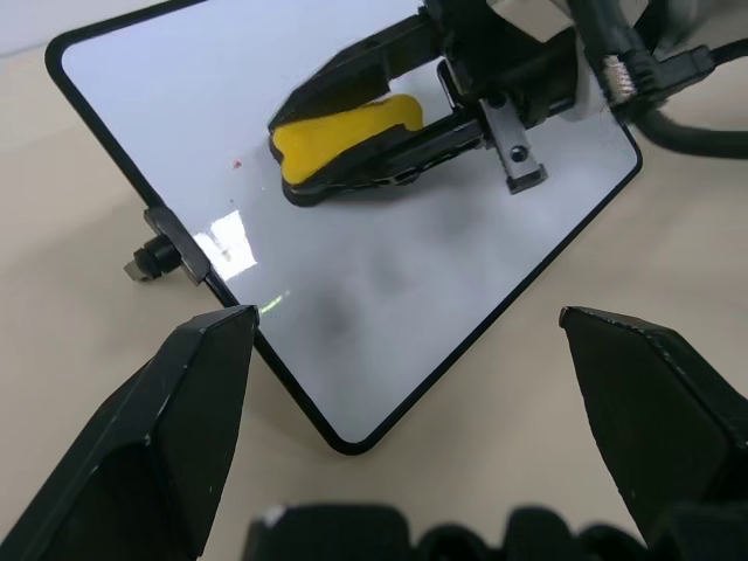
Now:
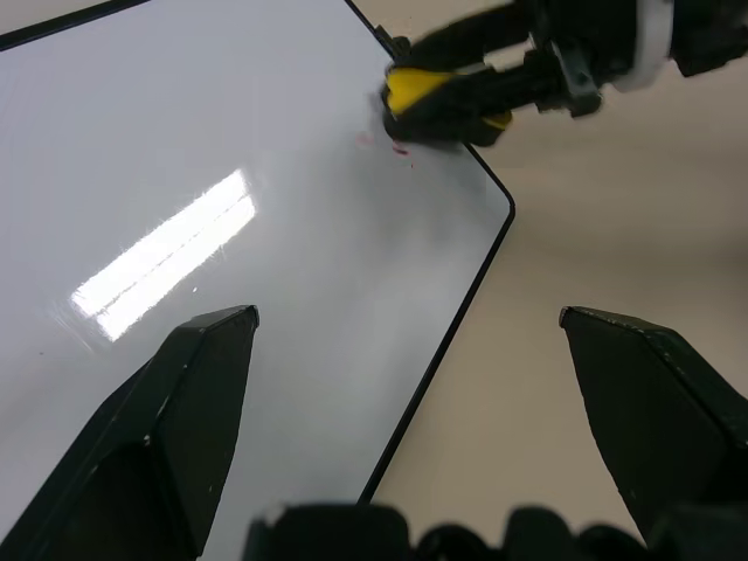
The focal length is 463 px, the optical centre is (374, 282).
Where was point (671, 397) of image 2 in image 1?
on the gripper
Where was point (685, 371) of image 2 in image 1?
on the gripper
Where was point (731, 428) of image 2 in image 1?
on the gripper
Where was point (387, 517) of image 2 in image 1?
on the gripper
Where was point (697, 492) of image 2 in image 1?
on the gripper
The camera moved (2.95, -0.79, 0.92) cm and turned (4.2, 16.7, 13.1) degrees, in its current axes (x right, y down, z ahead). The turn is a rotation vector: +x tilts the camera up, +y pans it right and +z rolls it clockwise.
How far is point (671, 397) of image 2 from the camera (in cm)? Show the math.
Match in image 1: it moves with the camera, so can't triangulate
Depth by eye ≈ 6.8 cm
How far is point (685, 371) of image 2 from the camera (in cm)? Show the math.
Match in image 1: it moves with the camera, so can't triangulate
Depth by eye ≈ 6.7 cm
